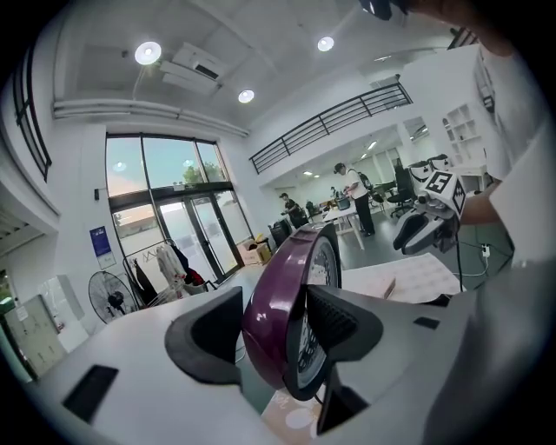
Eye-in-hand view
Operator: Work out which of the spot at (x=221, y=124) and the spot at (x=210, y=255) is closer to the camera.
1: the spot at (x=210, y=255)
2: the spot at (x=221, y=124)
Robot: 1
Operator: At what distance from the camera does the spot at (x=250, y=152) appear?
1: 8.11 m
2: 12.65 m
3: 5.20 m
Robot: 3
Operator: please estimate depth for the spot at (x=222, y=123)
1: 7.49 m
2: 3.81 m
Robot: 2
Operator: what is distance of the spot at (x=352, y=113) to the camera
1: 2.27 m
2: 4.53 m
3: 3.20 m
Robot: 3
